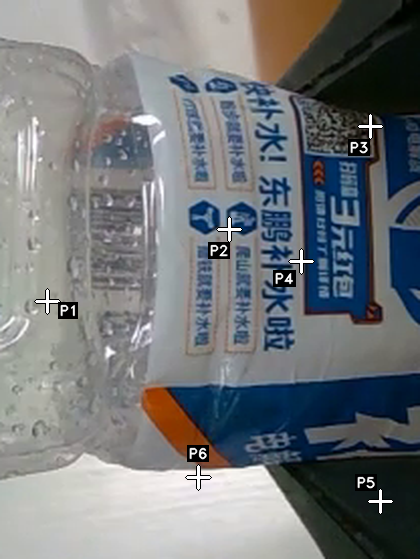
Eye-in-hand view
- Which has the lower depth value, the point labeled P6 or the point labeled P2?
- the point labeled P2
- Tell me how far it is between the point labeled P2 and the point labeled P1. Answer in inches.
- around 1.3 inches
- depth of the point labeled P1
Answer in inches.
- around 4.8 inches
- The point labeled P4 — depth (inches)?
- around 4.3 inches
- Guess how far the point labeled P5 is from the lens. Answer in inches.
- around 4.3 inches
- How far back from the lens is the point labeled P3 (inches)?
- around 4.6 inches
